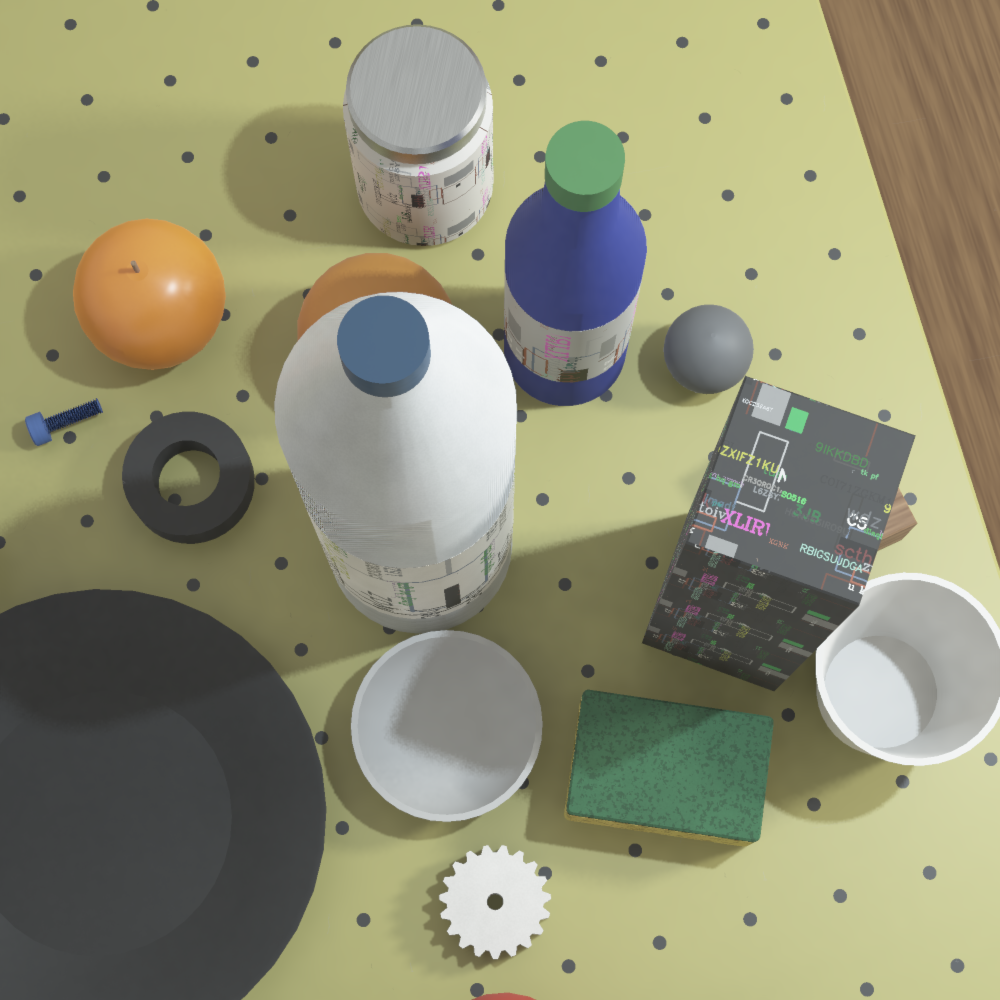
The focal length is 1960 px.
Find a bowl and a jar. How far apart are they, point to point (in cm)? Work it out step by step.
Bowl: pixel (446, 725), depth ~ 91.3 cm
Jar: pixel (420, 134), depth ~ 86.4 cm
Offset across the image ~ 26.7 cm
Depth offset = 91.3 - 86.4 = 4.9 cm
Distance = sqrt(offset across the image**2 + depth offset**2) = sqrt(26.7**2 + 4.9**2) = 27.1 cm
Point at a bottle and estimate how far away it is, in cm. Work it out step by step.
Pixel: (404, 456)
Edges: (287, 462), (514, 462)
Span in pixels = 514 - 287 = 227 px
Physical span ~ 8.5 cm
Distance = focal length * physical span / span in pixels = 1960 * 8.5 / 227 = 73.4 cm
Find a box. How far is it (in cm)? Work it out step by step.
Pixel: (778, 535)
Edges: (690, 508), (869, 572)
Span in pixels = sqrt((869 - 690)**2 + (572 - 508)**2) = 190 px
Physical span ~ 6.9 cm
Distance = focal length * physical span / span in pixels = 1960 * 6.9 / 190 = 71.2 cm
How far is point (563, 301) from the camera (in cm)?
81.3
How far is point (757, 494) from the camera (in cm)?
71.2
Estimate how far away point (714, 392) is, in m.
0.93
